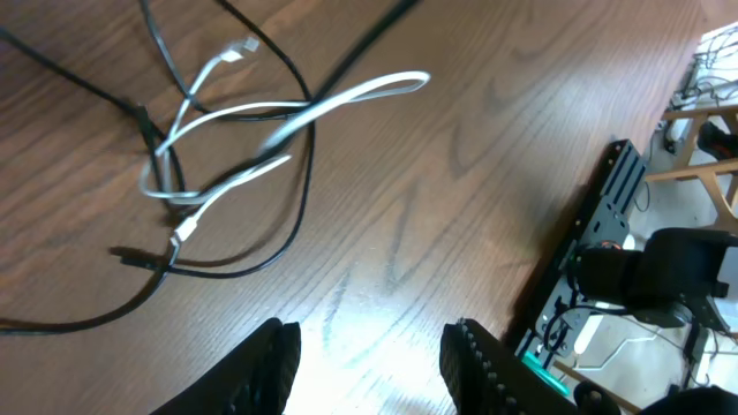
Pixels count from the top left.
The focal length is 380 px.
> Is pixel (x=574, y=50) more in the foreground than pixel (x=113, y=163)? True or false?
False.
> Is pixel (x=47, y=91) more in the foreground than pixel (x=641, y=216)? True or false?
True.
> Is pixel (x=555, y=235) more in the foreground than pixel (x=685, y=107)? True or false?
True.
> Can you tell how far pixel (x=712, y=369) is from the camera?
Around 216.4 centimetres.
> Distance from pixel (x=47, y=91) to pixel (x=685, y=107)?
Around 271.0 centimetres.
